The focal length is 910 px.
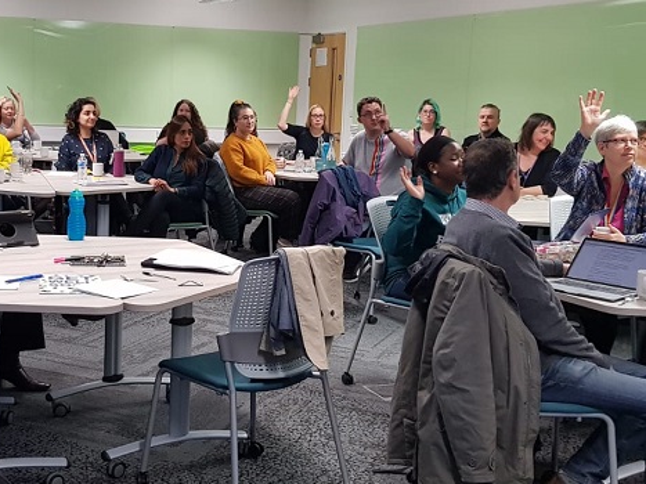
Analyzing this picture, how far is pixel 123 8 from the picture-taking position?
1083 centimetres

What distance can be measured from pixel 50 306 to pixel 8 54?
27.8ft

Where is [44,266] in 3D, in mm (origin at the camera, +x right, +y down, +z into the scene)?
(-989, 87, 3165)

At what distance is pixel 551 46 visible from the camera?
331 inches

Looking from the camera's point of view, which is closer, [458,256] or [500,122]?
[458,256]

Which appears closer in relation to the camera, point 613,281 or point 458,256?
point 458,256

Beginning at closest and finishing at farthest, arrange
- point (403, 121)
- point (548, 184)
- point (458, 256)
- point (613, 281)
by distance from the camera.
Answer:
1. point (458, 256)
2. point (613, 281)
3. point (548, 184)
4. point (403, 121)

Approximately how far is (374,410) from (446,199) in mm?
959

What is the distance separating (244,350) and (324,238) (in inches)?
124

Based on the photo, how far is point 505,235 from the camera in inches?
108

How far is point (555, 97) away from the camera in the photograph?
8374 millimetres

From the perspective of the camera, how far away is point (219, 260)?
3.31 metres

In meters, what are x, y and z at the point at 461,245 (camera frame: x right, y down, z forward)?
(0.41, 0.01, 2.81)

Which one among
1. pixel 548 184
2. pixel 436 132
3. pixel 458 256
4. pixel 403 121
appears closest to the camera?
pixel 458 256

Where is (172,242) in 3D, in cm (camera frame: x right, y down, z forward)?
(-63, 0, 381)

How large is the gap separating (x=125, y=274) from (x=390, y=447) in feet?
3.51

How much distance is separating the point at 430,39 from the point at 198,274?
7.16 meters

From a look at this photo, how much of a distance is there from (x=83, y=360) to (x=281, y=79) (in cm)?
799

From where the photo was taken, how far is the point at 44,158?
313 inches

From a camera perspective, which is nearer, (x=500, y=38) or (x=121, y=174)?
(x=121, y=174)

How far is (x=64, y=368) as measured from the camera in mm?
4298

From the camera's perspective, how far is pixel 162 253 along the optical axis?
3348 mm

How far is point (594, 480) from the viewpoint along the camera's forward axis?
302 centimetres
